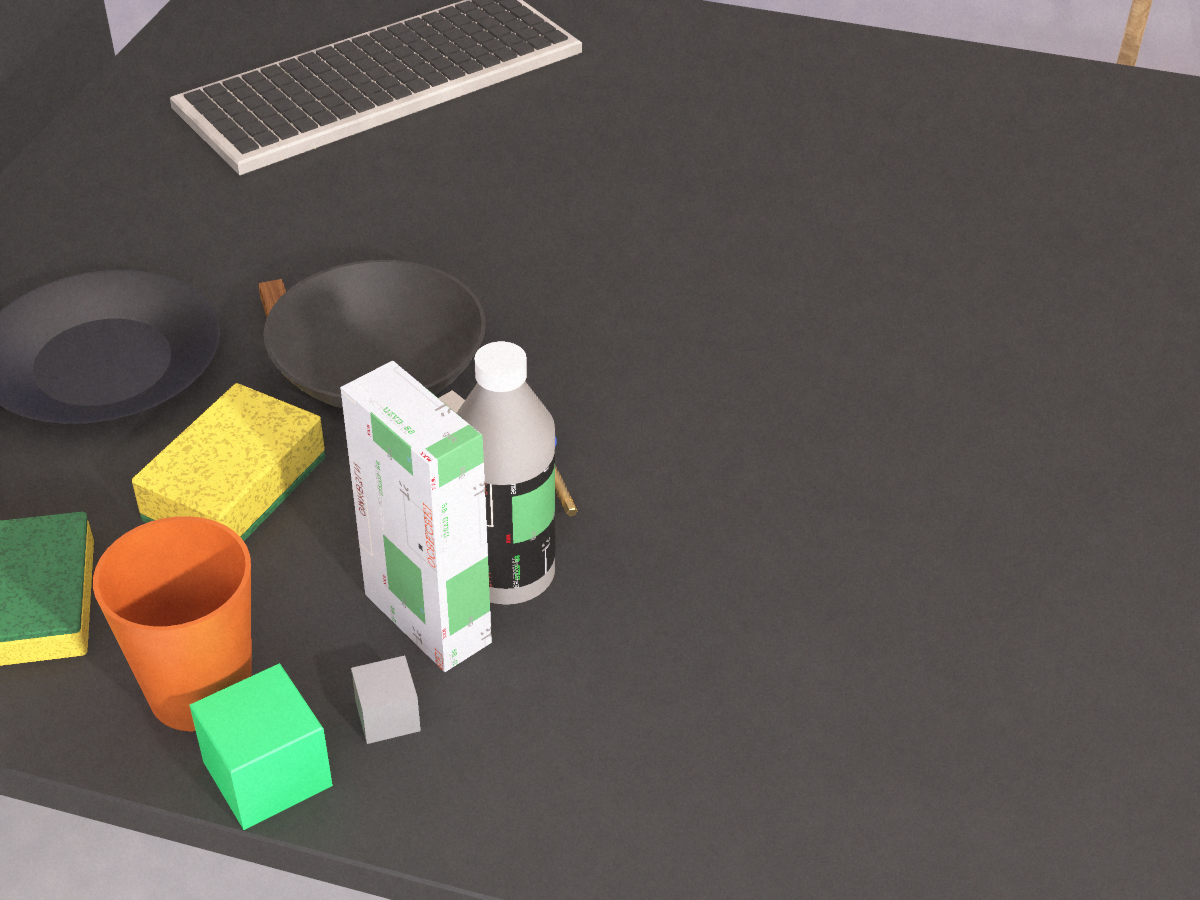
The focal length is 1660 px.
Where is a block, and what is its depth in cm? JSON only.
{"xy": [262, 745], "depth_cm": 91.5}
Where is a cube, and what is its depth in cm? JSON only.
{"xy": [386, 699], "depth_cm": 96.9}
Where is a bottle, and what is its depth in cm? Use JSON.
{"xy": [514, 473], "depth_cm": 98.8}
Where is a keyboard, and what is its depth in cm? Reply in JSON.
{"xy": [370, 80], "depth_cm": 149.8}
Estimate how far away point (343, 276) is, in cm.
125.1
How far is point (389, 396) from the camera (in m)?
0.943
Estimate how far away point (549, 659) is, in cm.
103.5
